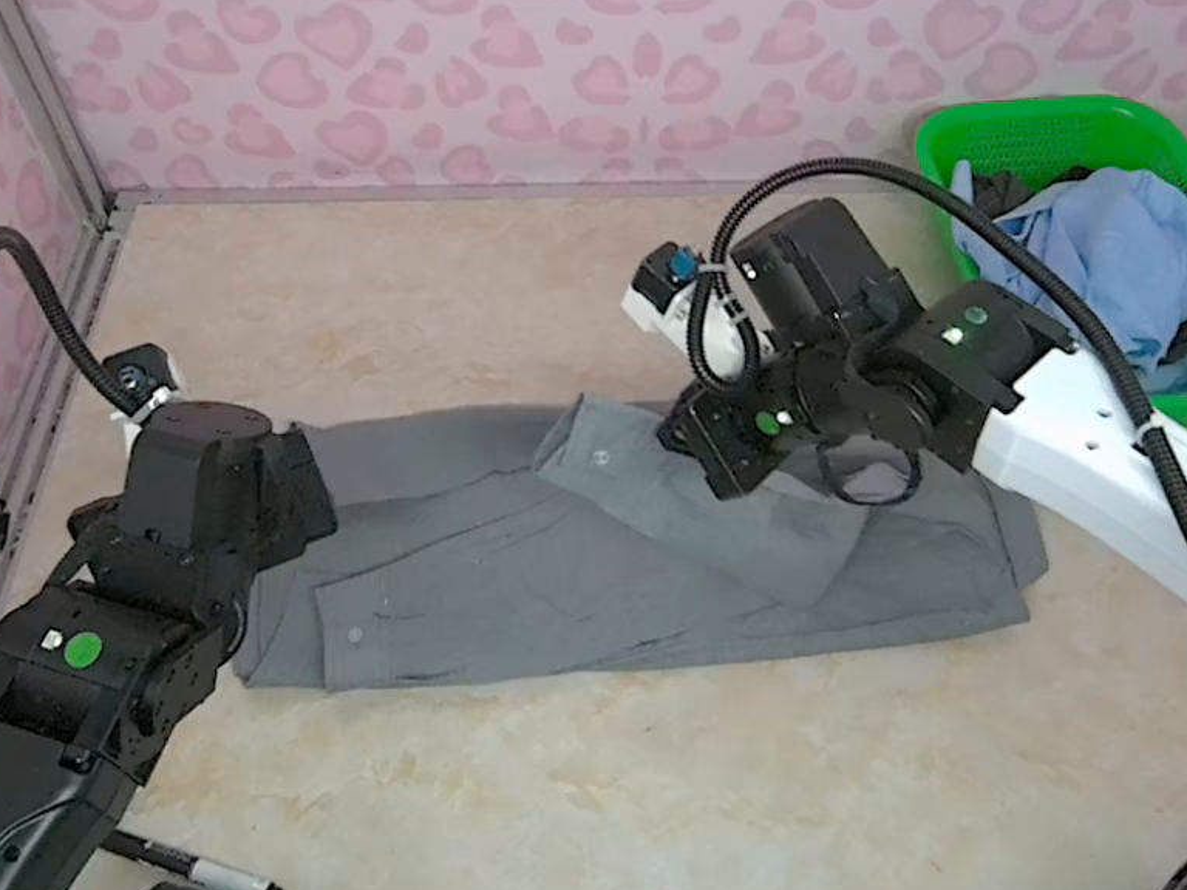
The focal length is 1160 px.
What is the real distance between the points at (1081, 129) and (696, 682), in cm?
69.0
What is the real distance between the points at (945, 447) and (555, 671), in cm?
44.9
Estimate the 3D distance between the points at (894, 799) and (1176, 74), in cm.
76.2
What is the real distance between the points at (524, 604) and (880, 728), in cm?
28.8
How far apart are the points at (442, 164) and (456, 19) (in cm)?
18.6
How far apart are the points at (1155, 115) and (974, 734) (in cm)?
66.2
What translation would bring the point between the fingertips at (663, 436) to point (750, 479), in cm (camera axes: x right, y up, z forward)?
4.4, -1.3, -9.9
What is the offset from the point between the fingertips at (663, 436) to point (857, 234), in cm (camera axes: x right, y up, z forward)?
8.9, 12.8, -17.4
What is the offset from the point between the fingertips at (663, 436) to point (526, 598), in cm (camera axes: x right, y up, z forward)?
-10.1, -15.1, 15.8
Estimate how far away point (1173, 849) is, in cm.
81.6
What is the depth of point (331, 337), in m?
1.12
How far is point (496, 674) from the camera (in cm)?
88.7
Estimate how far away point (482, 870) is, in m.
0.81
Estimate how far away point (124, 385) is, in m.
0.61
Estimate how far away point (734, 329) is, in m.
0.68
